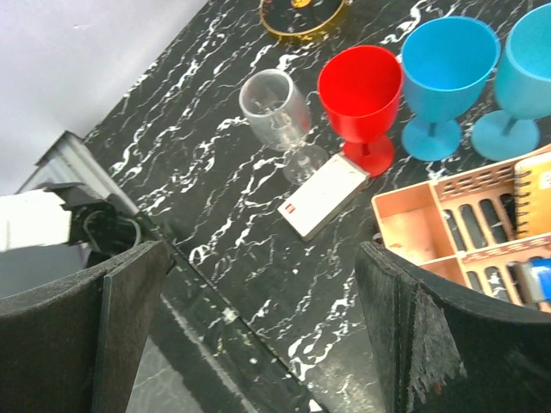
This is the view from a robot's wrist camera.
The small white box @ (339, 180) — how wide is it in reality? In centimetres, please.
Best guess: 6.0 cm.
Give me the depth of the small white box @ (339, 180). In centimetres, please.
44.7 cm, roughly.
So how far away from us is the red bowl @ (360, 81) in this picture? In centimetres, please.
Close to 37.9 cm.
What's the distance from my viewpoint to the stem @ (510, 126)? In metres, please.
Estimated at 0.409 m.
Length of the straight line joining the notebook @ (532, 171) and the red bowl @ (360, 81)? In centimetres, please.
Around 19.9 cm, point to point.
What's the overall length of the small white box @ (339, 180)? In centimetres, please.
11.5 cm.
